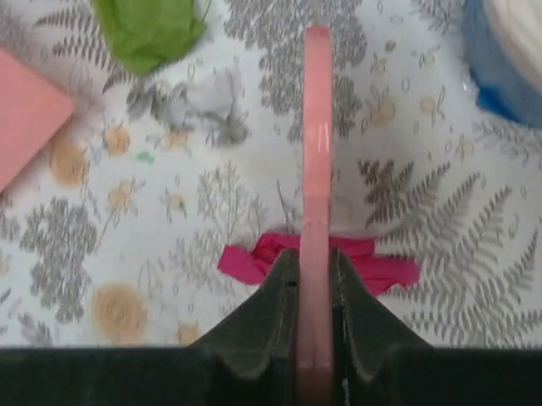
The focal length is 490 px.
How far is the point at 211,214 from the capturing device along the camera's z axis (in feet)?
1.054

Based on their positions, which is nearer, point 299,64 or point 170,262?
point 299,64

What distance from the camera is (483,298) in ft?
0.920

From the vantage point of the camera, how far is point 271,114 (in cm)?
30.6

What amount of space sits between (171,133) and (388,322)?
0.850 ft

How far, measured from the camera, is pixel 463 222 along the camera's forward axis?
0.919ft

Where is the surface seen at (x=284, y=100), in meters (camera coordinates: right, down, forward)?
(0.009, -0.063, 0.303)

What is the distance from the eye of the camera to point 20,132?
313mm

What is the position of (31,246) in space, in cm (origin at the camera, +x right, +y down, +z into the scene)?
(-16.5, 3.0, 35.9)

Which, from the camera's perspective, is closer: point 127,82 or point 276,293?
point 276,293

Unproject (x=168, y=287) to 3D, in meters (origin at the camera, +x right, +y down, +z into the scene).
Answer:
(-0.067, 0.056, 0.334)

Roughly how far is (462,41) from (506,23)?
103mm

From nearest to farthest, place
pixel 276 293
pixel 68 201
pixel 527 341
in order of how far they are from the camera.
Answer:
pixel 276 293 → pixel 527 341 → pixel 68 201

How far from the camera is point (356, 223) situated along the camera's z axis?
29.7 cm

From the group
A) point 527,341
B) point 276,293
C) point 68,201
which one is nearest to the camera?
point 276,293

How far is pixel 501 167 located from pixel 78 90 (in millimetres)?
274

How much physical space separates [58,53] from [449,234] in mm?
280

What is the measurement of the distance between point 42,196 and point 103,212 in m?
0.047

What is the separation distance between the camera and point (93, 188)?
34.2 cm

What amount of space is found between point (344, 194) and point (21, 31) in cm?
24.4

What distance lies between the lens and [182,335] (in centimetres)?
33.4

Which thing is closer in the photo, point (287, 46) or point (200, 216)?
point (287, 46)

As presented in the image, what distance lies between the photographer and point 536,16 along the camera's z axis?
16.9 centimetres
